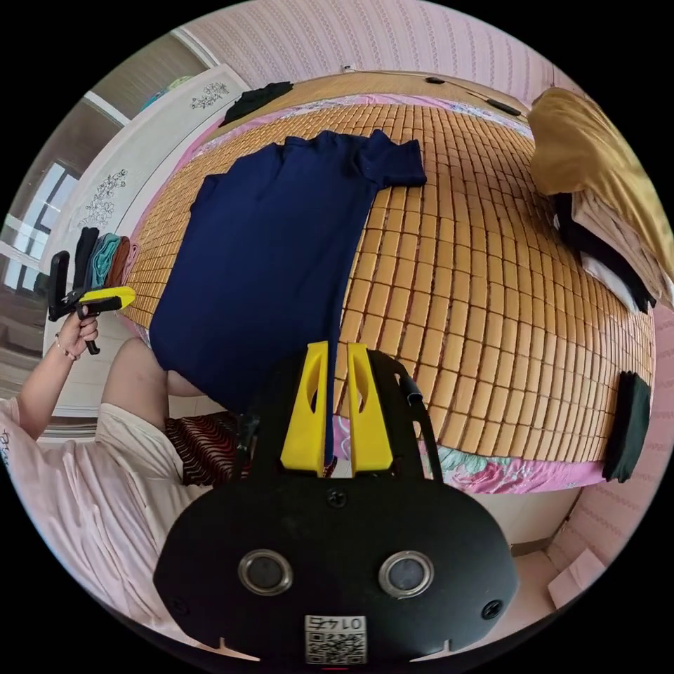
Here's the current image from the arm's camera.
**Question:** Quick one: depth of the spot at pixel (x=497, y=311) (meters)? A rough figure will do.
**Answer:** 0.16

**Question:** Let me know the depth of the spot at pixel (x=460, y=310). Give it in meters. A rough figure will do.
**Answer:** 0.17

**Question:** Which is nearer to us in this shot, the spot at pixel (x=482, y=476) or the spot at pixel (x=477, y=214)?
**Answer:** spot at pixel (x=482, y=476)

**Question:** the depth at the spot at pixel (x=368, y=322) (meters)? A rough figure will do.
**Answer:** 0.19

